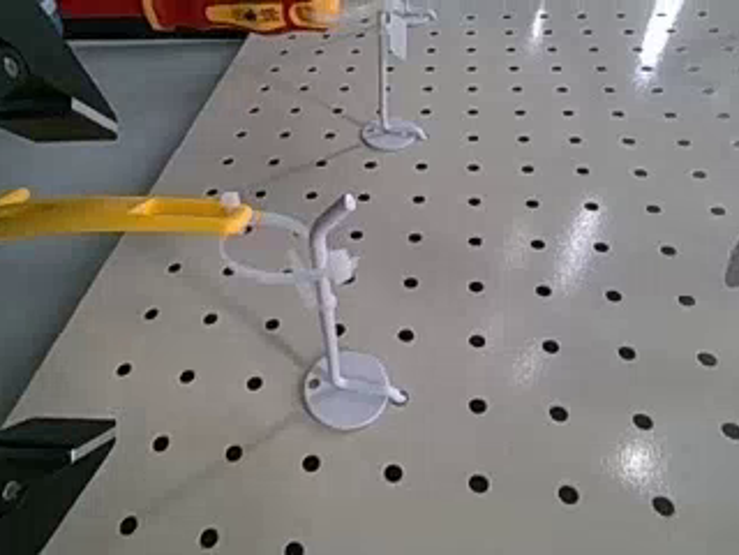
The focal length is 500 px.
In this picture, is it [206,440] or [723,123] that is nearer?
[206,440]

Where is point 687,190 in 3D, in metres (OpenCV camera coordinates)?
(0.161, -0.044, 0.261)

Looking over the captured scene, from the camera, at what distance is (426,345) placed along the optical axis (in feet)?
0.678

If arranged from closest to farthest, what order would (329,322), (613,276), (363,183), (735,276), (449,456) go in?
1. (735,276)
2. (329,322)
3. (449,456)
4. (613,276)
5. (363,183)

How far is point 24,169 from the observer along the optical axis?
1.153 feet

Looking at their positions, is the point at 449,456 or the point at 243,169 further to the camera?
the point at 243,169

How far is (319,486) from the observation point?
0.170 metres

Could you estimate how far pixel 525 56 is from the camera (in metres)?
0.364

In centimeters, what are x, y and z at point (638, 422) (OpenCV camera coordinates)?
(9.6, 5.2, 18.3)

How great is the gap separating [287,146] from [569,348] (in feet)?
0.647

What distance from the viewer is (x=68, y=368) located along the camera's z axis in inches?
8.05

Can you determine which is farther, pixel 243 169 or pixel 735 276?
pixel 243 169

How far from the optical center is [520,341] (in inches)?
8.12

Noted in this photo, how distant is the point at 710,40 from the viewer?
365 millimetres

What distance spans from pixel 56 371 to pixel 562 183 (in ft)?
0.851

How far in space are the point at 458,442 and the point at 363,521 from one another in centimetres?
4.3

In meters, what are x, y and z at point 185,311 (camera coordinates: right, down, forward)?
(-0.084, 0.015, 0.223)

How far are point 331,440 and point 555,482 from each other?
7.7 cm

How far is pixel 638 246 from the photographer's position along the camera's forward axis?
0.780ft

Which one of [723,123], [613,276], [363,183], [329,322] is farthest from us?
[723,123]

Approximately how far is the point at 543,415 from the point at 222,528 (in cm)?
11.9

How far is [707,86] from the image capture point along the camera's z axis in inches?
12.82

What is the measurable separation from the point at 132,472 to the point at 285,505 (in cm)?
5.8
